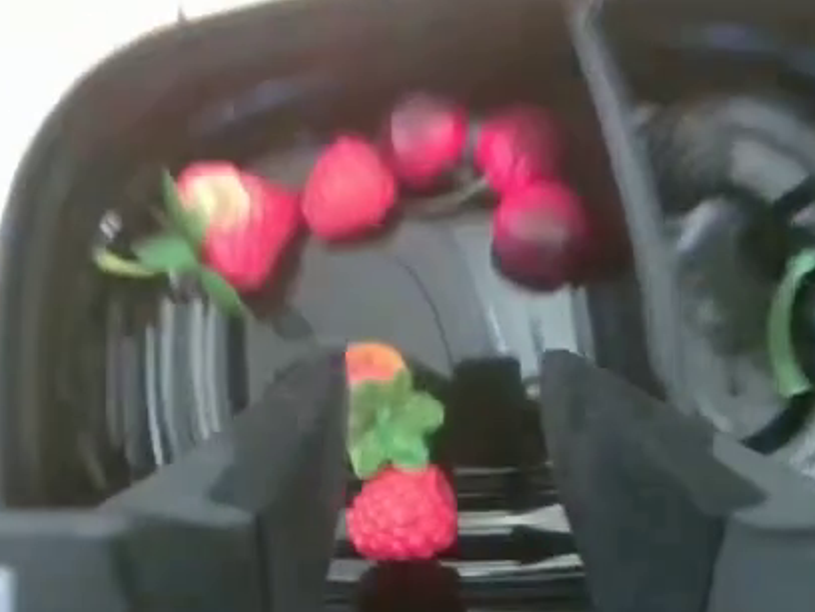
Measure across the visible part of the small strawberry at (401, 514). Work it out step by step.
True size ≈ 2.1 cm
Opposite edges: (401, 471), (401, 561)
Apparent size = 561 − 471 = 90 px
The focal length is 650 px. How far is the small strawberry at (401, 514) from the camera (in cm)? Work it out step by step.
Depth = focal length × true size ÷ apparent size = 650 × 2.1 ÷ 90 = 15.2 cm
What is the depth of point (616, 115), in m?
0.15
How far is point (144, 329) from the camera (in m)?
0.17
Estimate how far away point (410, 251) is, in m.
0.19
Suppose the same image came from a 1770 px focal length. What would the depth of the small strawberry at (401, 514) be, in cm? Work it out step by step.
Depth = focal length × true size ÷ apparent size = 1770 × 2.1 ÷ 90 = 41.3 cm
